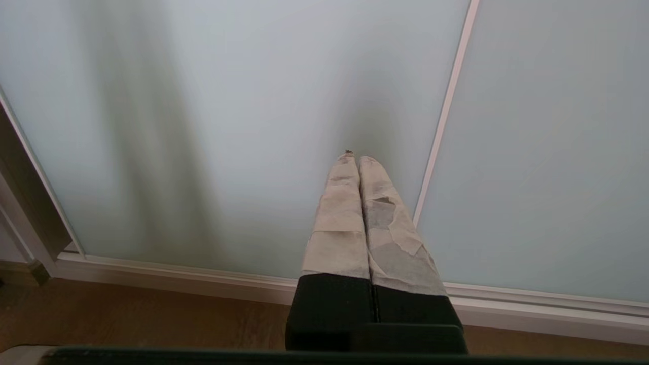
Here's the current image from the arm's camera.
* **the white bottom track at <202, 282> z-depth:** 0.866 metres
* **the spot at pixel <492, 258> depth estimate:** 0.754 metres
* **measured depth of the spot at pixel <366, 142>:** 0.609 metres
* **camera-to-spot at pixel <283, 201> distance:** 0.703 metres
* **the spot at pixel <236, 309> / the white bottom track at <202, 282> distance:** 0.117 metres
